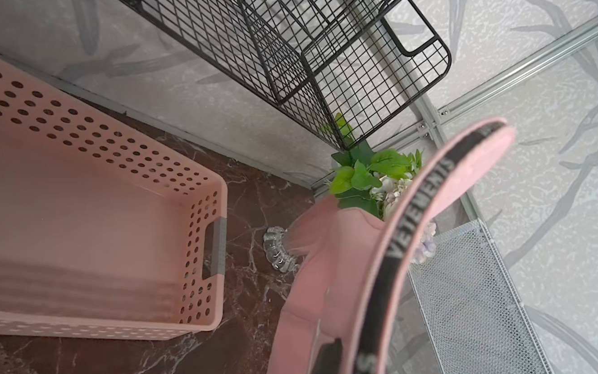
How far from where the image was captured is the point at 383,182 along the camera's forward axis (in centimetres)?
44.9

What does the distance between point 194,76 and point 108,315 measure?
33.9 cm

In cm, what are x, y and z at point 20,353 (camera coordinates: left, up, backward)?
(24.5, -14.1, -32.1)

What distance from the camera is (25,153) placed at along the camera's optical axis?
0.389 metres

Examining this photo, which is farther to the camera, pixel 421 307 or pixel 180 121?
pixel 421 307

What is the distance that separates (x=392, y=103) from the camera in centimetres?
69.4

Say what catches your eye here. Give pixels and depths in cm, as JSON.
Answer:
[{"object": "basket", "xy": [200, 246], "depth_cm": 45.7}]

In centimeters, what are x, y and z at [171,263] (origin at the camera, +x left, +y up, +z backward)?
(17.1, -10.0, -45.6)

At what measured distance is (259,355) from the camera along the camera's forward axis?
1.672ft

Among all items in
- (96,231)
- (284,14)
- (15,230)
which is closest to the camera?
(15,230)

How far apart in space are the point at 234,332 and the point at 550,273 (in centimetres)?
62.1

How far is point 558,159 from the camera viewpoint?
583 millimetres

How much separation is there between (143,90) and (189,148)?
0.357 feet

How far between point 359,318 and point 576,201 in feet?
2.478

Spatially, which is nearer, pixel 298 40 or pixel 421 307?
pixel 298 40

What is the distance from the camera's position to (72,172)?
1.370 feet

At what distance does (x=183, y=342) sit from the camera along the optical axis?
0.429 m

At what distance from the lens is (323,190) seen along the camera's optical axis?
91.2cm
